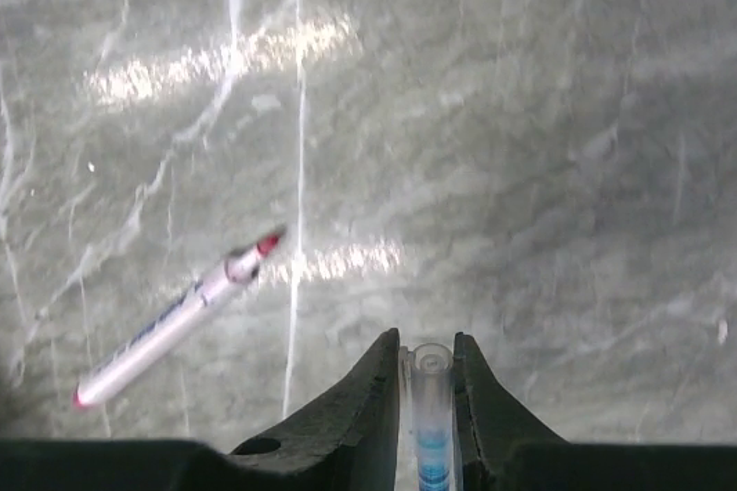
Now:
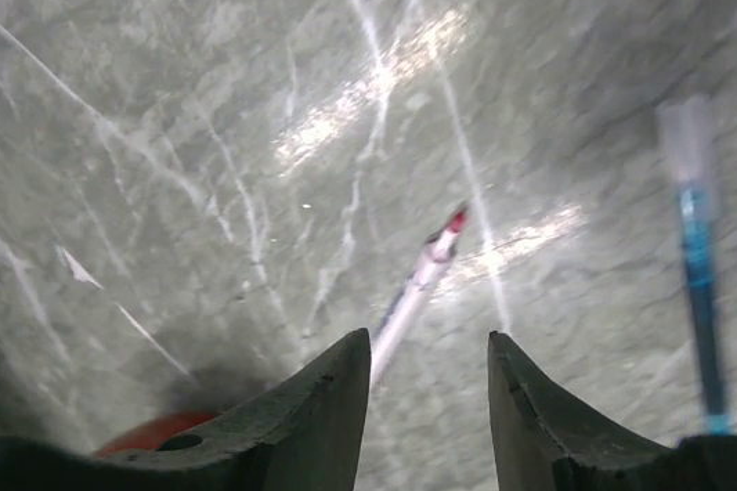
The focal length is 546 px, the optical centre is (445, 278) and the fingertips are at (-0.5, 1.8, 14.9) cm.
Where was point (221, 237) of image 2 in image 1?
out of view
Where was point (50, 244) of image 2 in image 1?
out of view
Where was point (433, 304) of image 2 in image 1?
[215, 324]
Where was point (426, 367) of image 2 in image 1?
[186, 388]
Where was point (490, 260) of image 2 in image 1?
[293, 294]
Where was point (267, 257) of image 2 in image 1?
[16, 209]
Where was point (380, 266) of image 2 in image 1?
[164, 264]
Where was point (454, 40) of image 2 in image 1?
[325, 56]
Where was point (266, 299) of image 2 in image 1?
out of view
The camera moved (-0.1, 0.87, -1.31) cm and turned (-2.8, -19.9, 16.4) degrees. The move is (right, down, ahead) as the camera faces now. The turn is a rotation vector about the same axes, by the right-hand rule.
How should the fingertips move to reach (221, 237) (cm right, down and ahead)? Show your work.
Match in image 1: out of view, so can't triangulate
Depth ≈ 24.3 cm
Right of the camera = (x - centre x) · depth / focal length = (221 - 445) · 24.3 / 546 = -10.0 cm
Down from the camera = (y - centre y) · depth / focal length = (237 - 278) · 24.3 / 546 = -1.8 cm
From the fingertips = (right, down, depth) - fingertips = (-10.0, -1.8, 24.3) - (-0.5, 1.8, 14.9) = (-9.5, -3.6, 9.4) cm
Between the fingers? no
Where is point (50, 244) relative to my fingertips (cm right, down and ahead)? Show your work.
Match in image 1: out of view, so can't triangulate
Depth ≈ 27.0 cm
Right of the camera ≈ -19.9 cm
Down from the camera ≈ -1.7 cm
From the fingertips = (right, down, depth) - fingertips = (-19.9, -1.7, 27.0) - (-0.5, 1.8, 14.9) = (-19.4, -3.5, 12.1) cm
Between the fingers? no
